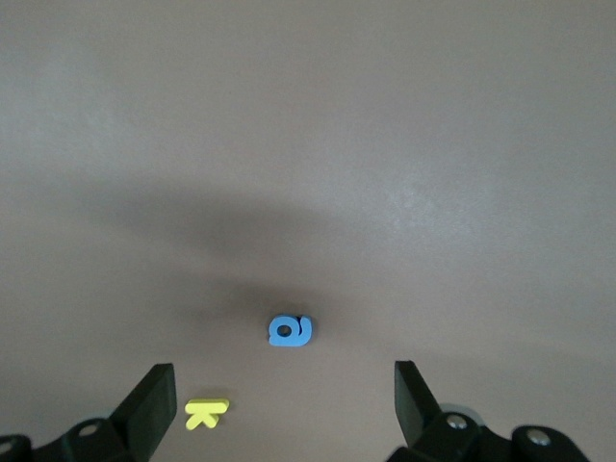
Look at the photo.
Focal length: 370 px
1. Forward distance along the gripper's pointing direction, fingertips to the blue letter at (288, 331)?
13.0 centimeters
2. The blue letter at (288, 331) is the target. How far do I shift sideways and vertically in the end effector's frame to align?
left: 0.5 centimeters, down: 3.4 centimeters
